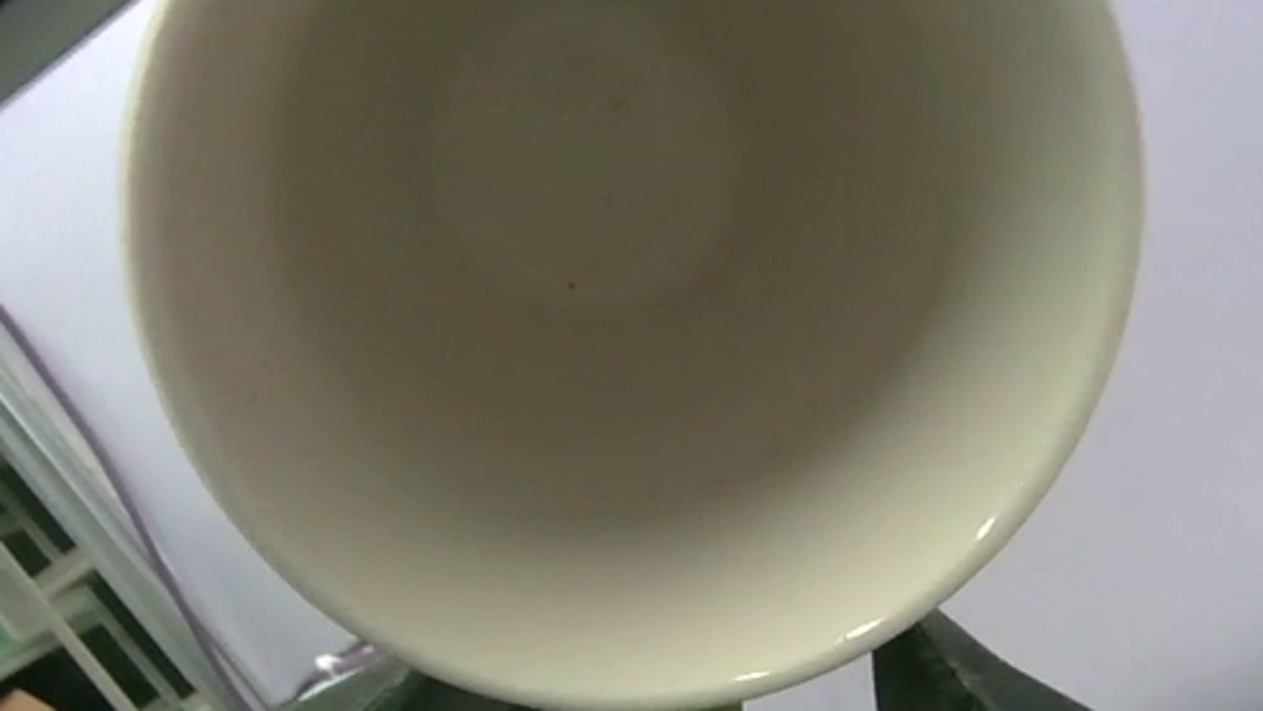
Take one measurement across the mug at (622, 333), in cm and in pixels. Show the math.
Actual size ~ 8.6 cm
Edges: (144, 333), (1118, 333)
Size in pixels = 1118 - 144 = 974 px
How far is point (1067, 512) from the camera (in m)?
0.76
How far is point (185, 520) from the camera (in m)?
0.79
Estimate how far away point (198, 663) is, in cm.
79.0
